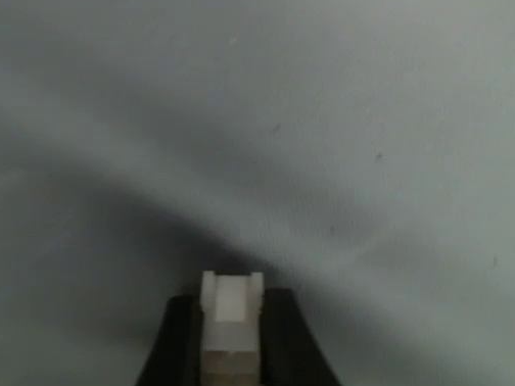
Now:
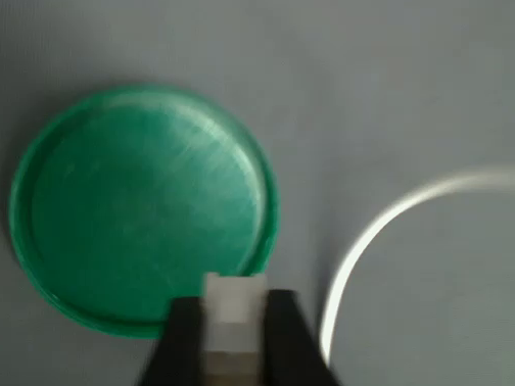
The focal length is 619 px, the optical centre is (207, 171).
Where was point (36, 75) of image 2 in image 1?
out of view
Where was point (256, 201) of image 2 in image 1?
out of view
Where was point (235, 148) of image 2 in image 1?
out of view
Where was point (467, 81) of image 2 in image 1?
out of view
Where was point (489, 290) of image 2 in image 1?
out of view
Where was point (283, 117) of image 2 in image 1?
out of view
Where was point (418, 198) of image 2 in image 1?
out of view
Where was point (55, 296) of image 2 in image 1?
out of view
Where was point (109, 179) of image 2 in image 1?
out of view
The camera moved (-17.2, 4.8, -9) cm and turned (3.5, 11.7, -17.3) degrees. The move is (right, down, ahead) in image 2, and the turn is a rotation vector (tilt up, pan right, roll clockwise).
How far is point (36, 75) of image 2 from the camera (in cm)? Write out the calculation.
Match in image 1: out of view, so can't triangulate
Depth by eye ≈ 19.6 cm
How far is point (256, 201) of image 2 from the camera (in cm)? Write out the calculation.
Match in image 1: out of view, so can't triangulate
Depth by eye ≈ 20.9 cm
